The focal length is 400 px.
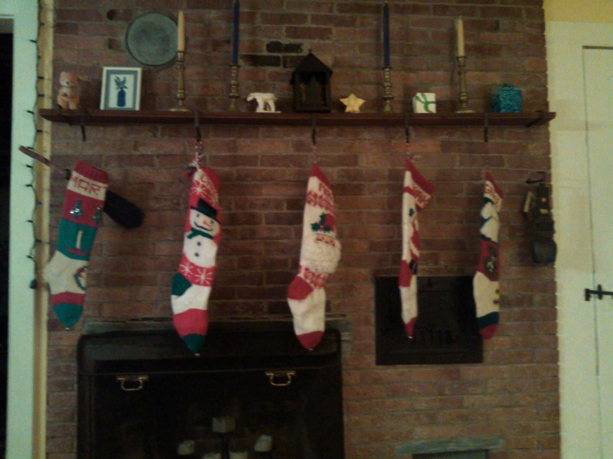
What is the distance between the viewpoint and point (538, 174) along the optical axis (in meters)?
1.78

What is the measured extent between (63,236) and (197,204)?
0.51m

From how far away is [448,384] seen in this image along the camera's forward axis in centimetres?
172

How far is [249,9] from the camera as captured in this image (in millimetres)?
1737

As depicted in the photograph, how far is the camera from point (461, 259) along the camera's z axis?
1.75 metres

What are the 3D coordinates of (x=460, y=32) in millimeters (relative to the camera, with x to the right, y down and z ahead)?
(645, -827, 1679)

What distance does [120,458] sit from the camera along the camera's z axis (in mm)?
1502

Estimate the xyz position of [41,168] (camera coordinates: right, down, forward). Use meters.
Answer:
(-1.10, -0.25, 1.67)

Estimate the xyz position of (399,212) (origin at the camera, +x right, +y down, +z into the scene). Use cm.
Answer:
(40, -7, 174)

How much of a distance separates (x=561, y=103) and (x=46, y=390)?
2541mm

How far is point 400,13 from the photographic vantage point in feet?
5.89

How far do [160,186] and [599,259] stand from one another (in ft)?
6.47

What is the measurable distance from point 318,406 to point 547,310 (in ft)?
3.58

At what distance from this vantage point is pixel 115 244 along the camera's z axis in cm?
165

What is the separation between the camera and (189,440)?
5.13 ft

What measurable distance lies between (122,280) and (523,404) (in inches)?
70.3

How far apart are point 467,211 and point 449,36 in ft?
2.60

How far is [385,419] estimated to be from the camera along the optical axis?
1697mm
